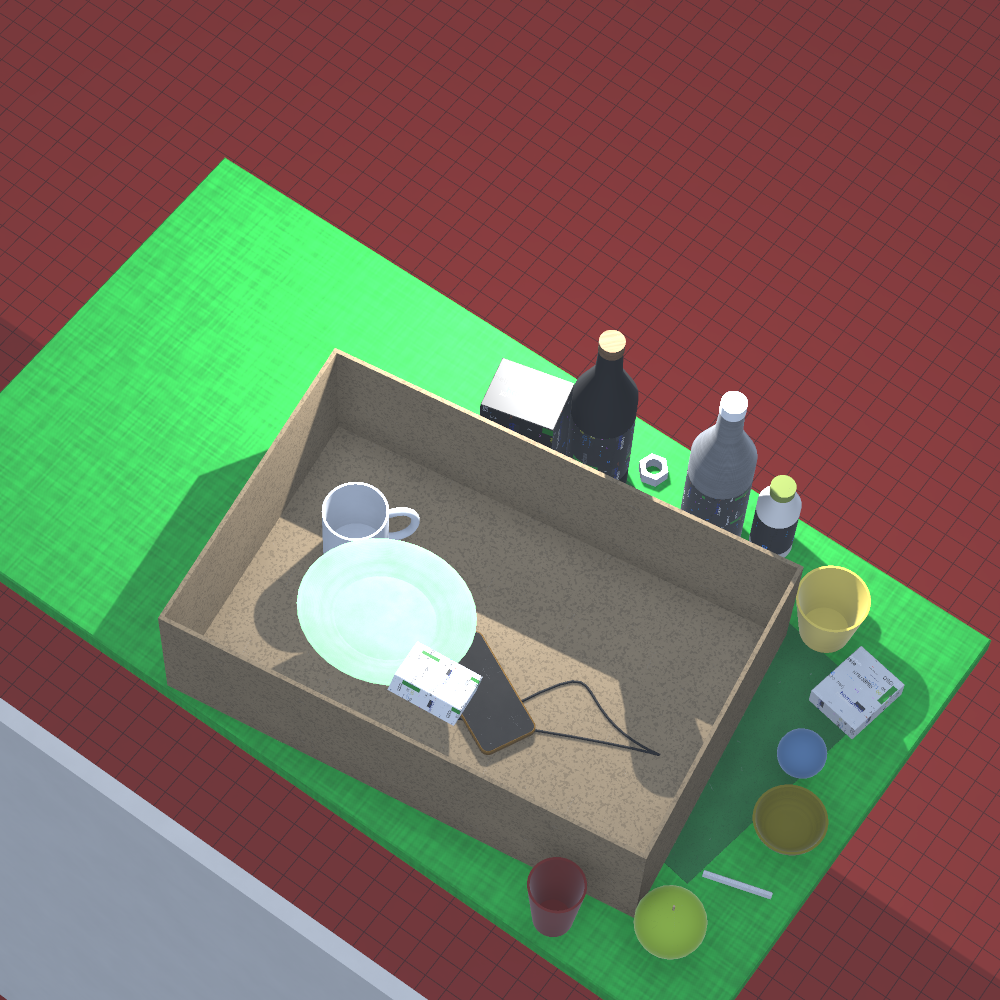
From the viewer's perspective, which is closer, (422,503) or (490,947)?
(422,503)

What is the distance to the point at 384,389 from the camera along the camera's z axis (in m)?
3.534

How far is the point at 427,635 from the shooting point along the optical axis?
11.244 feet

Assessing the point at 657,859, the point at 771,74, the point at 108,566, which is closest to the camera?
the point at 657,859

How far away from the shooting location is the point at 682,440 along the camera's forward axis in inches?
177.62

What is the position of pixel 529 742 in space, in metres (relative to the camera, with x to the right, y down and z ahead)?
(0.034, 0.277, 3.469)

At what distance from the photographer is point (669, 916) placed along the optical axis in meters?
3.298

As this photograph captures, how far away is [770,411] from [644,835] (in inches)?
49.48

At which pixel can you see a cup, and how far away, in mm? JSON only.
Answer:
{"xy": [831, 607], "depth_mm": 3564}

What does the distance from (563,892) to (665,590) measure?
41.0 centimetres

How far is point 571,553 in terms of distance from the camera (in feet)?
11.781

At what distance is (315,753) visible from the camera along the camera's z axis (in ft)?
11.286

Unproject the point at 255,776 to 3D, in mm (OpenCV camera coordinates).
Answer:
(-340, 384, 4223)

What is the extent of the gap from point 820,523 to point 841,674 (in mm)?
970

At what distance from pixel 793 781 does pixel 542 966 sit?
76.4 cm

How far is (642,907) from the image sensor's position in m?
3.317

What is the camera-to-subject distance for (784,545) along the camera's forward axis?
140.61 inches

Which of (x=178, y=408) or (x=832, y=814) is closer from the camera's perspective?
(x=832, y=814)
